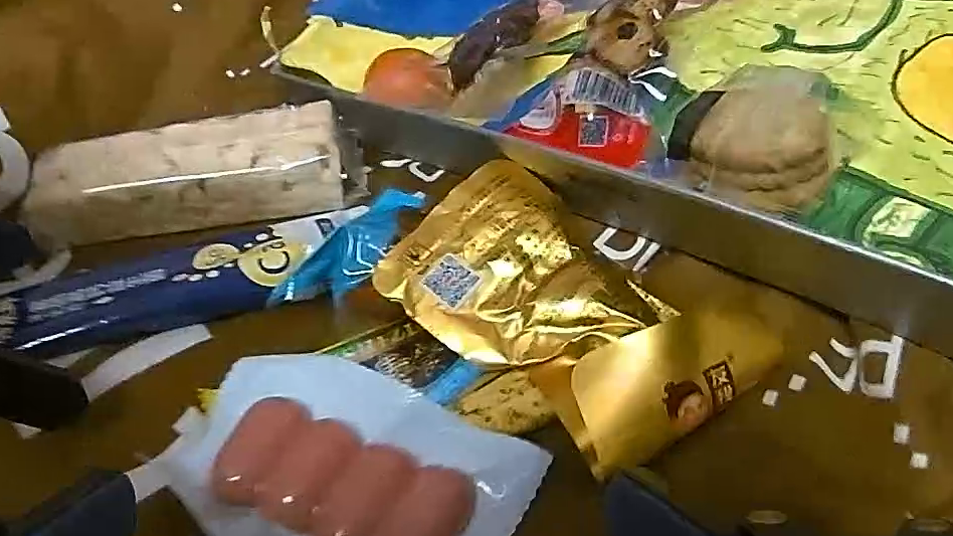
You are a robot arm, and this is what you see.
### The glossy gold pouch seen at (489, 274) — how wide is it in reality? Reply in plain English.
Edge to edge, the glossy gold pouch seen at (489, 274) spans 5.7 cm.

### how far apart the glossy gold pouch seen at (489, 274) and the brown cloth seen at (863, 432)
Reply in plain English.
Straight-line distance, the glossy gold pouch seen at (489, 274) to the brown cloth seen at (863, 432): 10.9 cm.

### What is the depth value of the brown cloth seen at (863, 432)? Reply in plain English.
Along the camera's viewing axis, the brown cloth seen at (863, 432) is 15.7 cm out.

